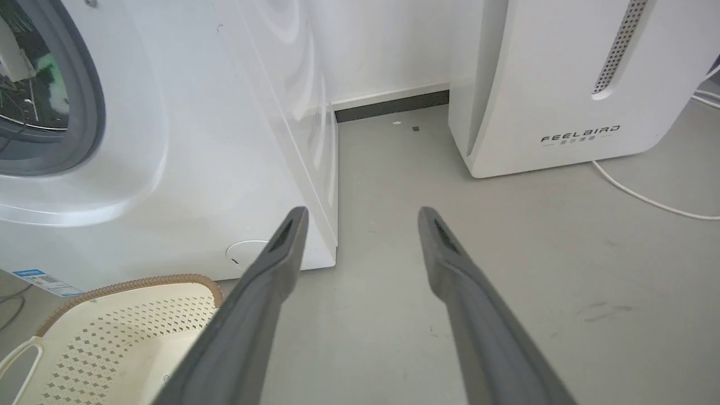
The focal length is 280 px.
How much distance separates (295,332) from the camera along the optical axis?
18.47 inches

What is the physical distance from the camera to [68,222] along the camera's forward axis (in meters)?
0.382

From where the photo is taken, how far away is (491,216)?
0.556 m

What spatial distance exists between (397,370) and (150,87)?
1.534 ft

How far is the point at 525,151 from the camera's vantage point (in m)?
0.546

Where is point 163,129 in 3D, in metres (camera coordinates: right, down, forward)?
(-0.213, -0.079, 0.294)

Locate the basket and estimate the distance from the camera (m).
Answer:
(134,286), 0.400 m

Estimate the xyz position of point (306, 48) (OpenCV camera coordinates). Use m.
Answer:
(-0.107, -0.305, 0.543)

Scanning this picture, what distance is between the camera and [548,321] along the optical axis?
0.416 m

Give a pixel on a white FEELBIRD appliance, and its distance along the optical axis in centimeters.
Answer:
(562, 83), 42.6 centimeters

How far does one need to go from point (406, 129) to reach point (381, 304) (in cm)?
50.9

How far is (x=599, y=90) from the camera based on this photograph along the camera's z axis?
43.6 cm

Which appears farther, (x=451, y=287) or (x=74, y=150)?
(x=74, y=150)

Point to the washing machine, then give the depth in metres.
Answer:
(224, 139), 0.290 metres

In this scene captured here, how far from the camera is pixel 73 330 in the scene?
40.3cm

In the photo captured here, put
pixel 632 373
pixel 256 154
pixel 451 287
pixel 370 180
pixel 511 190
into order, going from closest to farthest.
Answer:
pixel 451 287 → pixel 256 154 → pixel 632 373 → pixel 511 190 → pixel 370 180

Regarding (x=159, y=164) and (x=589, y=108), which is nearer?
(x=159, y=164)

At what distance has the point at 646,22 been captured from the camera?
35.3 cm

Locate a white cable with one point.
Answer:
(647, 200)

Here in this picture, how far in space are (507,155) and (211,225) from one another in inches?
21.44

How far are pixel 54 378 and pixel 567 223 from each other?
86.9cm
